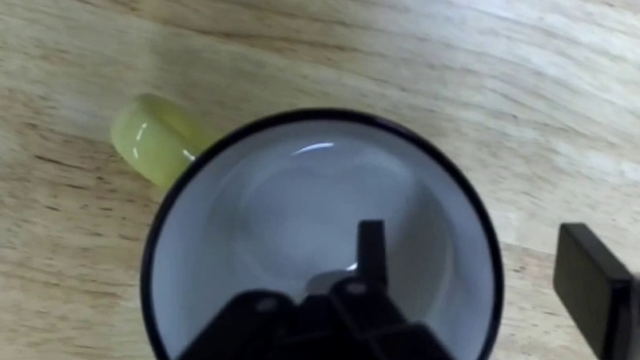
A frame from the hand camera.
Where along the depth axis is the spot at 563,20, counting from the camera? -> 22.4 cm
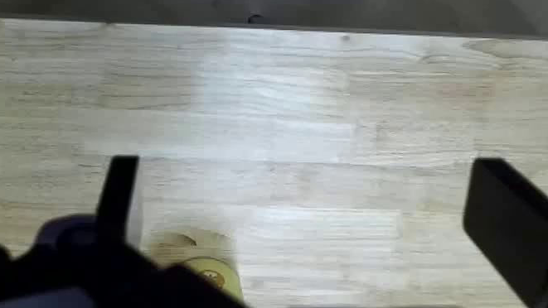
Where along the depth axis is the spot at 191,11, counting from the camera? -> 139.5 cm
